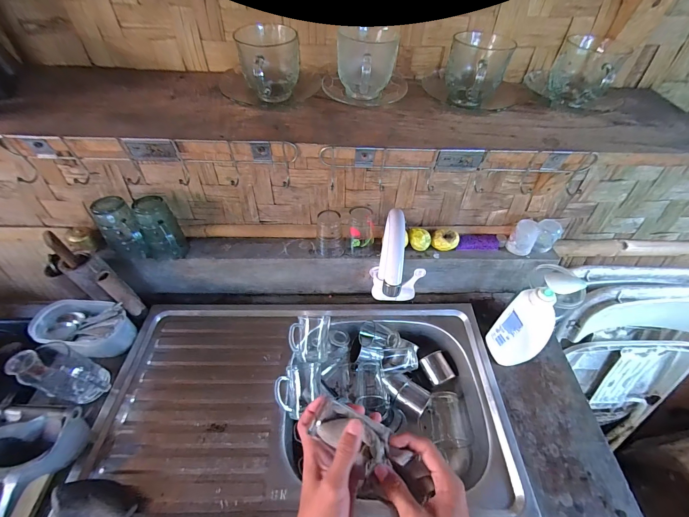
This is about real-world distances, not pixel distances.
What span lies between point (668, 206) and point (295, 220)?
0.844 metres

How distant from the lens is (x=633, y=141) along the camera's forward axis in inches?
15.82

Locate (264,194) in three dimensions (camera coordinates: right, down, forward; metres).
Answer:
(-0.173, -0.138, 0.653)

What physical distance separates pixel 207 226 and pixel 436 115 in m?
0.530

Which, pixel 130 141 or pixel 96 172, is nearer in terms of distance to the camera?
pixel 130 141

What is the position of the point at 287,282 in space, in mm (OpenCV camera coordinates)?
(-136, 58, 718)

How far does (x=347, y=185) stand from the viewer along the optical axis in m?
0.637

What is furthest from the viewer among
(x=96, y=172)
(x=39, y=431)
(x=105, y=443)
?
(x=96, y=172)

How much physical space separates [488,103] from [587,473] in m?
0.630

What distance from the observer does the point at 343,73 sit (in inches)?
16.30

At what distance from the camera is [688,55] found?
49.2 cm

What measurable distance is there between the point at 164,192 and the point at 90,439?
1.563 ft

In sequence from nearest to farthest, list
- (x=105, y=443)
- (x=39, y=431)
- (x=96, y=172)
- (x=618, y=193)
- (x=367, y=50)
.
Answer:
(x=367, y=50) → (x=39, y=431) → (x=105, y=443) → (x=96, y=172) → (x=618, y=193)

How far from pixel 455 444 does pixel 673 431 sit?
112.7cm

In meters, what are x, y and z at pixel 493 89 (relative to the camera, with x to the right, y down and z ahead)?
(0.207, -0.235, 0.419)

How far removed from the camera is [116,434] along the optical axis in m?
0.543

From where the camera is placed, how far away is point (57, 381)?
55.9 centimetres

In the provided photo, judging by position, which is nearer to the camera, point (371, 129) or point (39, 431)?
point (371, 129)

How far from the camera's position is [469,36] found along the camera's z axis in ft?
1.346

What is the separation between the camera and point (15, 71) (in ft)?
1.458

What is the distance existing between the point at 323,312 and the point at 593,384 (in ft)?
2.604

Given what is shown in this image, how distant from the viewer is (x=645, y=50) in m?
0.485

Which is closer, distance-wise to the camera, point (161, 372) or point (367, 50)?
point (367, 50)
